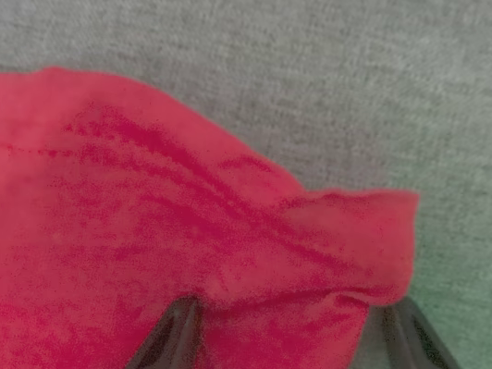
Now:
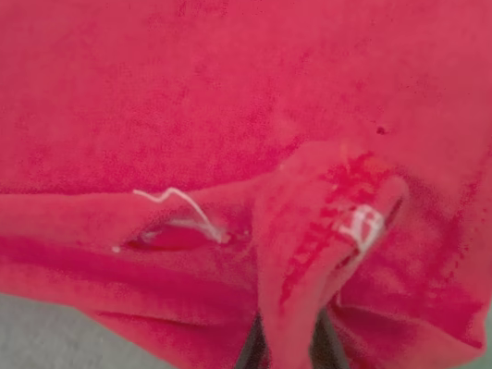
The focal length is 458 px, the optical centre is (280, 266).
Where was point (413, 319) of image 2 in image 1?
moved
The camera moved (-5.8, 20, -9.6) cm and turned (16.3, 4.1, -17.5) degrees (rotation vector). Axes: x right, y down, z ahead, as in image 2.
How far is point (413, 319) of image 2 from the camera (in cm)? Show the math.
In image 1: it moved, so can't triangulate
Depth by eye ≈ 11.2 cm
